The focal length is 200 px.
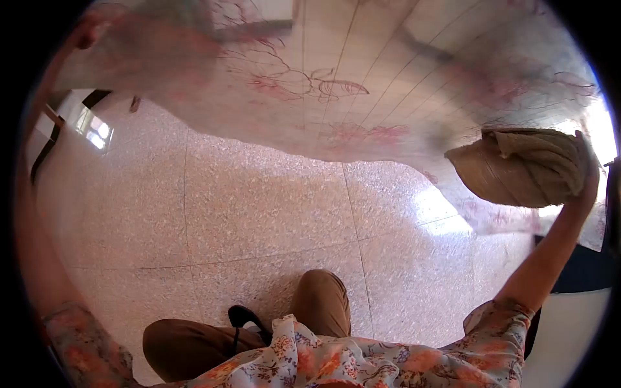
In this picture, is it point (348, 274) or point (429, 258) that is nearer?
point (348, 274)

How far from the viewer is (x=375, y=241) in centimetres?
68.5

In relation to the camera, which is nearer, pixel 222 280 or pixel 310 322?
pixel 310 322

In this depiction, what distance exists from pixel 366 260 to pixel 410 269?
197 mm

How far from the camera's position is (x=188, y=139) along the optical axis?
25.45 inches

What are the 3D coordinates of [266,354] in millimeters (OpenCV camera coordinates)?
(-58, 161, 167)

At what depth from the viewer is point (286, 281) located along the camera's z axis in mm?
612

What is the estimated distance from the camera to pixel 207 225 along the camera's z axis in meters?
0.602

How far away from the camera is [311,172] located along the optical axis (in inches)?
27.40

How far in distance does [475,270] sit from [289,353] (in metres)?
1.044

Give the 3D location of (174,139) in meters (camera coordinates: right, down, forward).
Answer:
(-0.602, -0.279, 0.627)

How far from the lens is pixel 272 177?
670mm

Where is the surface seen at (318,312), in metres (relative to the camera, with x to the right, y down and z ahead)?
(-0.003, 0.271, 0.459)

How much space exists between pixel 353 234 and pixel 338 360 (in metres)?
0.539

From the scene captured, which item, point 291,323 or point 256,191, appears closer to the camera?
point 291,323

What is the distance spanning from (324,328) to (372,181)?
535 millimetres

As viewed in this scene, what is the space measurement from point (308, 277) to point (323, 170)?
372 mm

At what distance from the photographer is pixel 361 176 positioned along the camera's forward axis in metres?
0.725

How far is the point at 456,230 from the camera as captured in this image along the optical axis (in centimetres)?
76.7

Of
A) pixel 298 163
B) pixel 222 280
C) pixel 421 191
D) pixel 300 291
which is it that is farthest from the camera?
pixel 421 191

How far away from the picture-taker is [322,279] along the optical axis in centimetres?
52.4

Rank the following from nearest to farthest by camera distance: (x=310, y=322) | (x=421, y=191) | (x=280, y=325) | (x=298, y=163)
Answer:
(x=280, y=325)
(x=310, y=322)
(x=298, y=163)
(x=421, y=191)

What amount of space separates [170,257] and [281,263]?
0.424m
